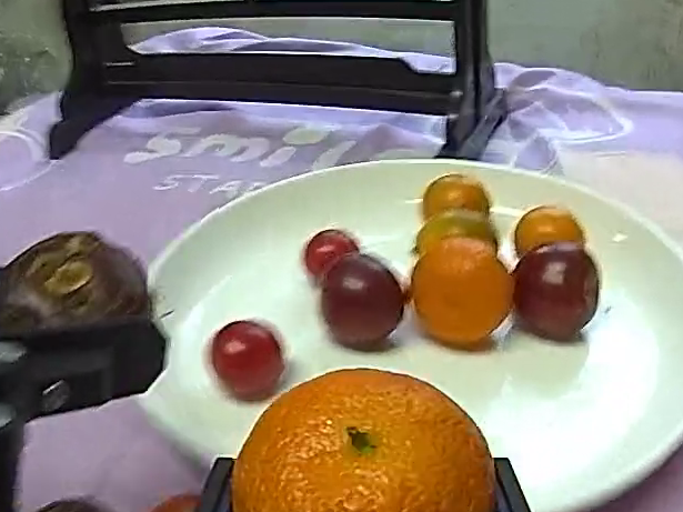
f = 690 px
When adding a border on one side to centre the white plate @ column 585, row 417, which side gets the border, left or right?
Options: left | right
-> right
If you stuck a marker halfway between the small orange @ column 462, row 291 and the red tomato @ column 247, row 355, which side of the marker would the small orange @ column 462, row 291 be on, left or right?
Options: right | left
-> right
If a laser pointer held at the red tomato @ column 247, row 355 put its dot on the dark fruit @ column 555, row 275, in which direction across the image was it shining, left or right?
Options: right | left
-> right
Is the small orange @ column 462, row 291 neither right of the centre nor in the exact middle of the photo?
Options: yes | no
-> no
